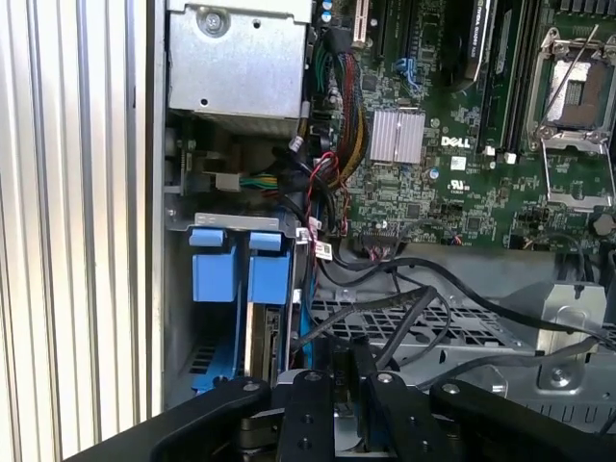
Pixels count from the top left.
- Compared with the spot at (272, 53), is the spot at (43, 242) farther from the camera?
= Yes.
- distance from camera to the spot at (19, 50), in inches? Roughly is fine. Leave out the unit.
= 12
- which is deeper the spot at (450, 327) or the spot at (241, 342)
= spot at (450, 327)
